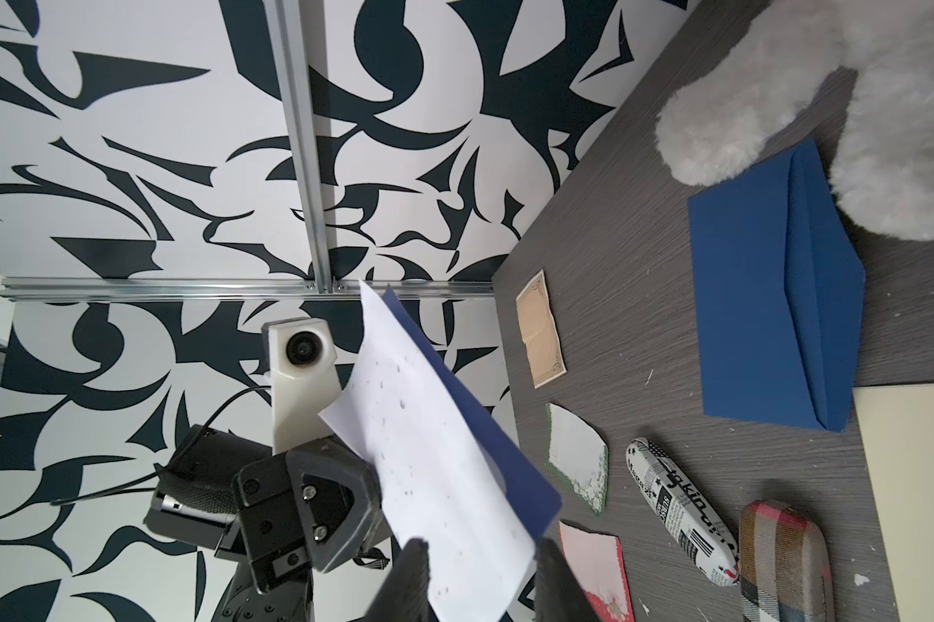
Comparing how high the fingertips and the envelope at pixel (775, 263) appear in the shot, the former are lower.
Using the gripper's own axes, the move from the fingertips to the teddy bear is 223 millimetres right, 77 millimetres up and 150 millimetres forward.
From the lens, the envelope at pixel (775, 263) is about 332 millimetres away.
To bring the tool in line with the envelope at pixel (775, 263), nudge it right.
